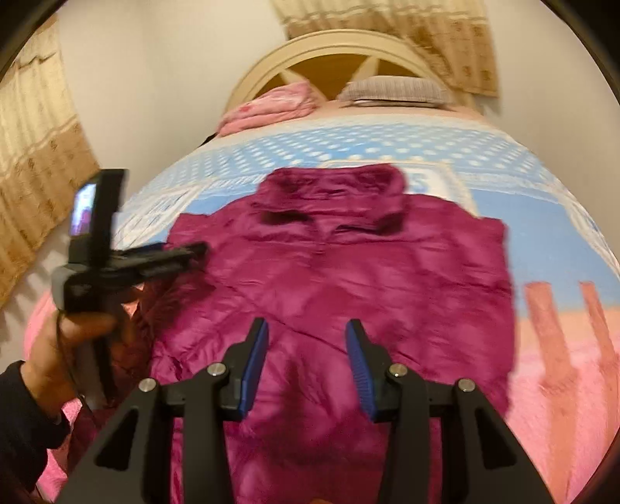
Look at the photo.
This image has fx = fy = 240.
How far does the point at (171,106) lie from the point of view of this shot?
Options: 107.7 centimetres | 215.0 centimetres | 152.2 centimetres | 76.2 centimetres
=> 152.2 centimetres
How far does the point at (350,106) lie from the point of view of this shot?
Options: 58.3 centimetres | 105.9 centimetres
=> 105.9 centimetres
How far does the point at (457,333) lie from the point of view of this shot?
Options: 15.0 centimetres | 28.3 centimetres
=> 15.0 centimetres
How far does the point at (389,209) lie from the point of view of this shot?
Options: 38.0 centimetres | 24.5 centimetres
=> 24.5 centimetres
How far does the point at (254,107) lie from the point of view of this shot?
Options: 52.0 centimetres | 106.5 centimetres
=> 106.5 centimetres
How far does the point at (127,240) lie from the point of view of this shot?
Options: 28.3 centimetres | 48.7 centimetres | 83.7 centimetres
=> 48.7 centimetres
